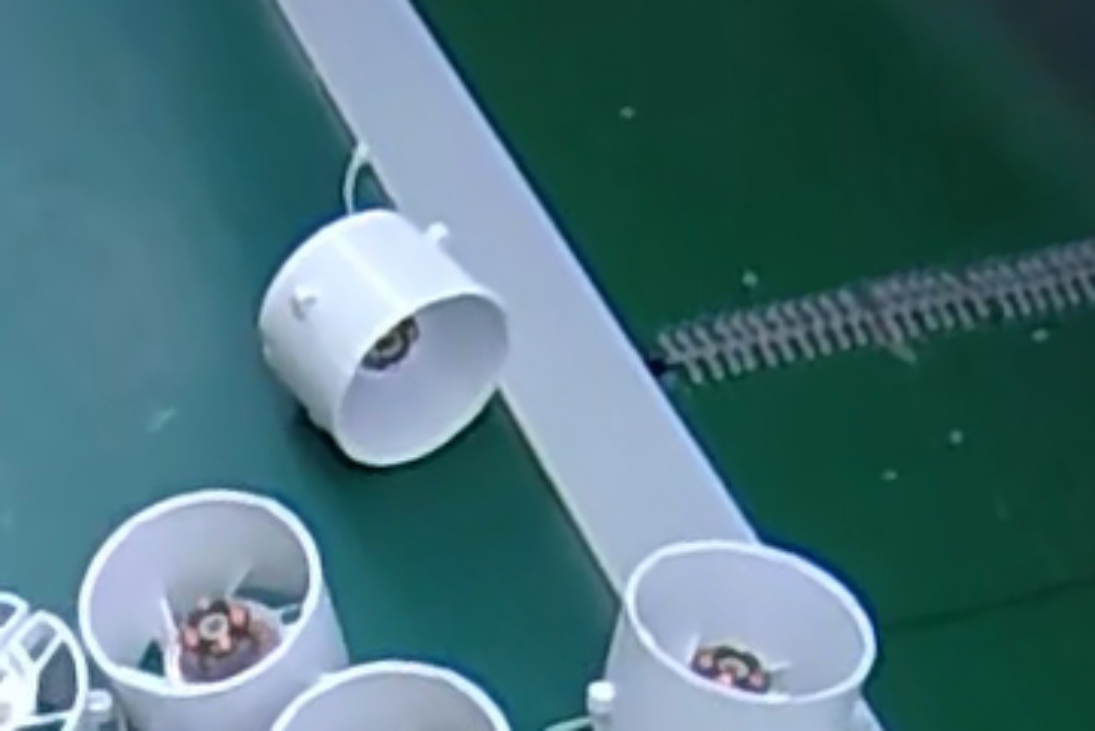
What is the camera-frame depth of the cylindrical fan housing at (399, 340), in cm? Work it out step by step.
Edges: (304, 241), (462, 433)
Actual size across the line of sight ≈ 5.9 cm
Size in pixels = √((462 - 304)² + (433 - 241)²) = 249 px
Focal length ≈ 1940 px
Distance = focal length × actual size / size in pixels = 1940 × 5.9 / 249 = 46.0 cm
